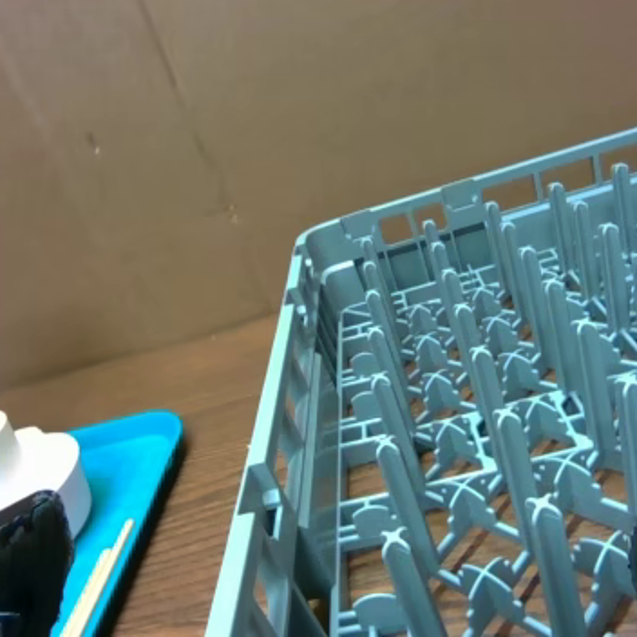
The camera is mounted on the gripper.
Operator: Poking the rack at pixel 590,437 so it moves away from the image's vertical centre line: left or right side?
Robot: left
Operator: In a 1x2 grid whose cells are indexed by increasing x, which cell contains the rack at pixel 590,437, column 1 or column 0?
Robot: column 1
